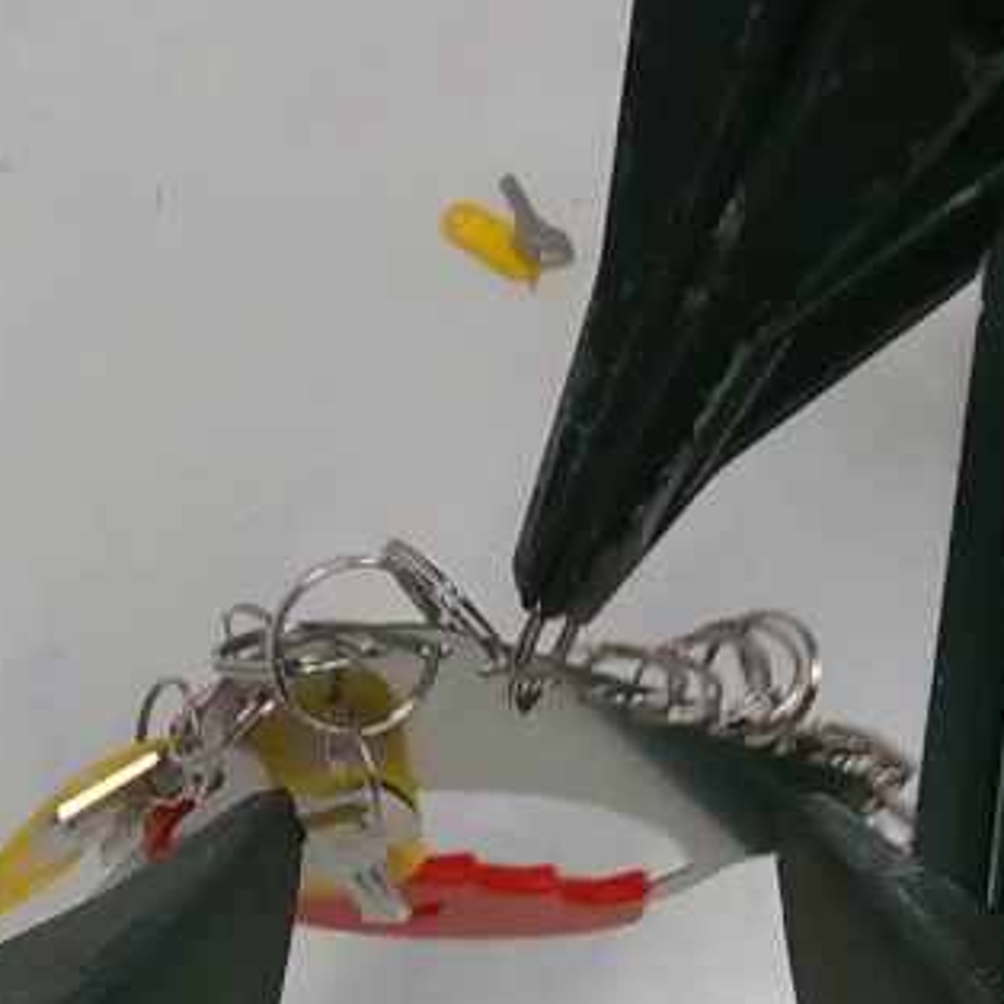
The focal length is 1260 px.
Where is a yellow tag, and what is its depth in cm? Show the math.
Position in the image: (471, 225)
Endpoints: (447, 210), (535, 268)
Span in pixels = √((535 - 447)² + (268 - 210)²) = 105 px
Real span ≈ 4.6 cm
Depth = focal length × real span / span in pixels = 1260 × 4.6 / 105 = 55.2 cm
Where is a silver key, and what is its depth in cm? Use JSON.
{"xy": [545, 244], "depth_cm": 52.6}
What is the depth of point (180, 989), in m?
0.107
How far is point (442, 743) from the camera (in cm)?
18.1
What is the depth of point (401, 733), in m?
0.175
